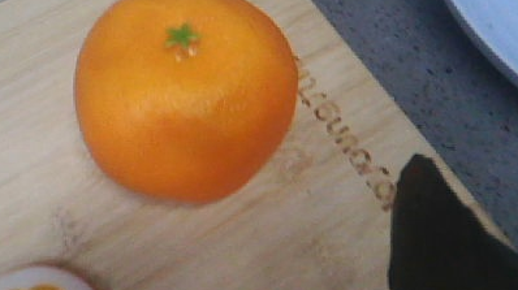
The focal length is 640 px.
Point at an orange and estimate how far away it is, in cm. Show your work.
Pixel: (186, 87)
Edges: (76, 77), (296, 105)
Size in pixels = √((296 − 76)² + (105 − 77)²) = 222 px
True size ≈ 7.2 cm
Depth = focal length × true size / size in pixels = 640 × 7.2 / 222 = 20.8 cm
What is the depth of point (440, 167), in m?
0.231
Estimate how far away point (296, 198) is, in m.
0.228
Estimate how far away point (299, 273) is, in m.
0.216
